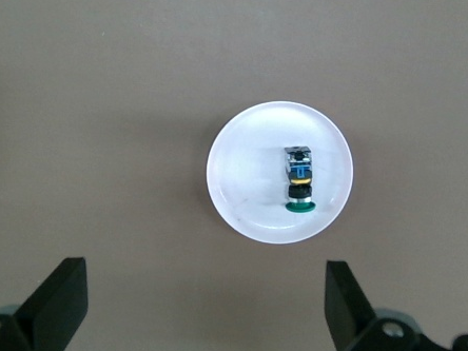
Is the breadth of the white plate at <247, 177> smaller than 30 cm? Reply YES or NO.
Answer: YES
